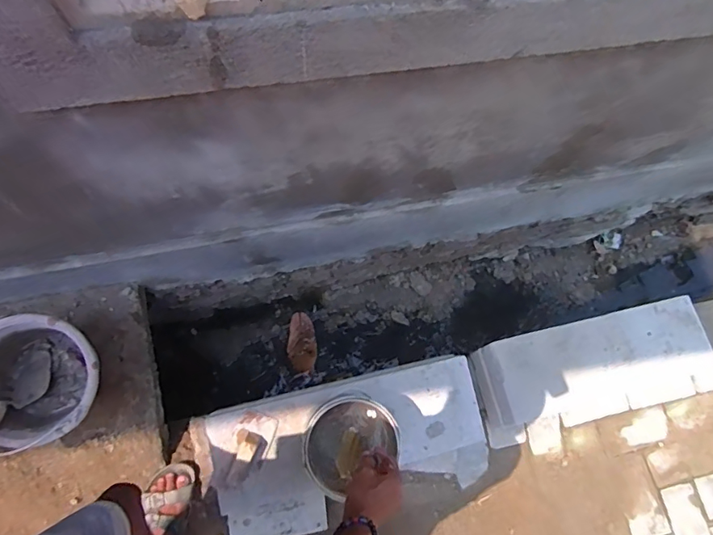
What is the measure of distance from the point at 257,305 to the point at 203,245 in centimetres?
56.1

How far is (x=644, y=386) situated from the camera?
1.245 m

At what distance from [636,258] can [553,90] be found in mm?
1179

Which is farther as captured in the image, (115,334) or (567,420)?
(567,420)

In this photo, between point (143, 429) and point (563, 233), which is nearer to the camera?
point (143, 429)

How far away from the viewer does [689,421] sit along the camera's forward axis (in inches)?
50.89

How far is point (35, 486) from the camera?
107.8cm

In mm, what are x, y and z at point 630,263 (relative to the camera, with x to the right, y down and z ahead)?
(984, -16, 1724)

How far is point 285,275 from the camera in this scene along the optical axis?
1320mm

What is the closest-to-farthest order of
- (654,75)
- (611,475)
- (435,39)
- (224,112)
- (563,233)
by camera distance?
1. (435,39)
2. (224,112)
3. (654,75)
4. (611,475)
5. (563,233)

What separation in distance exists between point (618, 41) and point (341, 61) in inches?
15.93

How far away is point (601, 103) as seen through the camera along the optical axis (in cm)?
87.2

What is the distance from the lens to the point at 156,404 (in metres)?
1.153

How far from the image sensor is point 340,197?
1026 millimetres

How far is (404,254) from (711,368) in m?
0.865

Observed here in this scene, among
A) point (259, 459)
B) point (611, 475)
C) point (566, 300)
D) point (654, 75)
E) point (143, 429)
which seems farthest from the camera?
point (566, 300)

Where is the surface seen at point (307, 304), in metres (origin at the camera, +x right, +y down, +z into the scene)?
(-0.157, 0.119, 1.625)

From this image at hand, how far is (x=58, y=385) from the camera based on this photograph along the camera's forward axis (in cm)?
105.9

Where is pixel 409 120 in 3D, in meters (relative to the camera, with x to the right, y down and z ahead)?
(0.088, -0.240, 0.807)

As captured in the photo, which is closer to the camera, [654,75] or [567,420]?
[654,75]

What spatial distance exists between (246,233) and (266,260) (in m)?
0.154

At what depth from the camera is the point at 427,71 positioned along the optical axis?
68.7 cm

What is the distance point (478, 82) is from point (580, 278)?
1197mm
